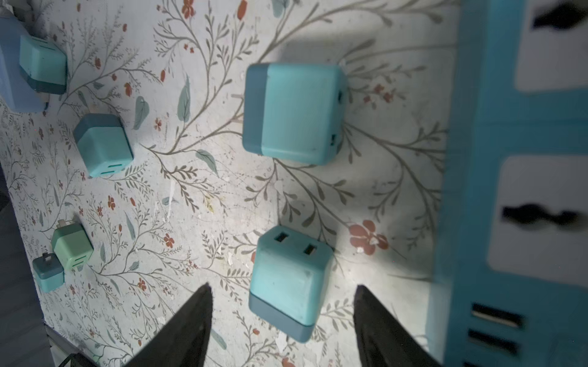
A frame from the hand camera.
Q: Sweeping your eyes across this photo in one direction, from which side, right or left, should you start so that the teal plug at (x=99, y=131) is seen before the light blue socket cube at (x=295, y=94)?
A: left
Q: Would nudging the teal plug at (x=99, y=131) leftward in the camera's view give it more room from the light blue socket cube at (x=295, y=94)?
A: yes
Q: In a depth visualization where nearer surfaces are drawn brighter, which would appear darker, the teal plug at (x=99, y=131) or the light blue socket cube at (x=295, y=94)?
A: the teal plug
